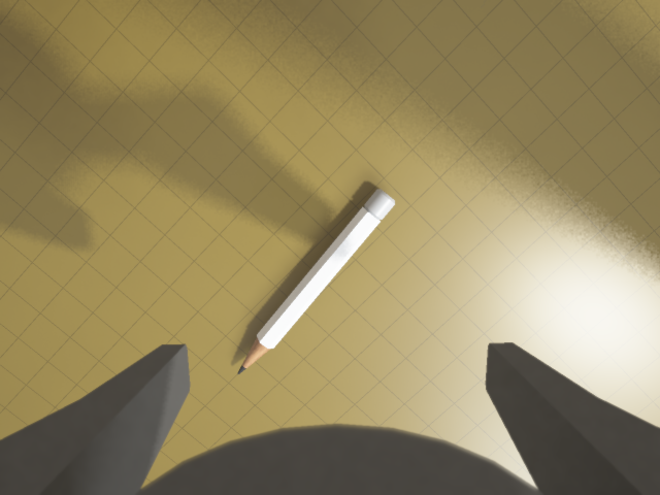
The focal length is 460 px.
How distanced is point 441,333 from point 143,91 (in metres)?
0.15

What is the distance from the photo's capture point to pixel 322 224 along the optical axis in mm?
189

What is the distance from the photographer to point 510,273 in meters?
0.19

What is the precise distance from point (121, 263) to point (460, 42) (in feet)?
0.52

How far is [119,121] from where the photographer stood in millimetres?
179

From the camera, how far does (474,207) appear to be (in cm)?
18.8

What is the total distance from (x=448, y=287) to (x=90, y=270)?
5.88 inches

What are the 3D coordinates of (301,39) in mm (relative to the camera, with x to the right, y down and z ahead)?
(-11, -77, 173)

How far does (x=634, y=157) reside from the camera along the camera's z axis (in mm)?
184

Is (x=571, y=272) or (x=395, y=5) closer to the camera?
(x=395, y=5)

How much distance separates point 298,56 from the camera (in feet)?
0.57

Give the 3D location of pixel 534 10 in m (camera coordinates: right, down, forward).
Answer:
(0.076, -0.087, 0.171)

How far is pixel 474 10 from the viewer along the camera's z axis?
17.1 cm

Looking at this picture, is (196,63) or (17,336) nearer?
(196,63)

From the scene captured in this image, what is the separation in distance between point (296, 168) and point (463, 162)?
66 millimetres

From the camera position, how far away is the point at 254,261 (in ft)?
0.63

